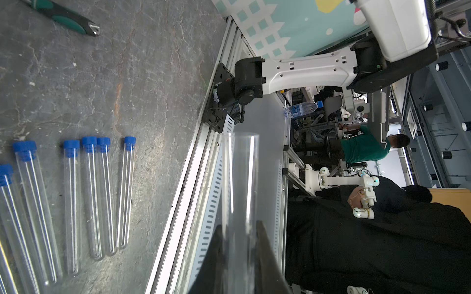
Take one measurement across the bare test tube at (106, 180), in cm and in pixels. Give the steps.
Actual size ≈ 16.2 cm
Endpoints: (104, 137), (110, 255)
Size in pixels = sqrt((110 - 104)^2 + (255 - 137)^2) = 118 px
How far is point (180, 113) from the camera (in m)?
0.37
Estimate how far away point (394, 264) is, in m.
0.59
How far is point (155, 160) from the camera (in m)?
0.31
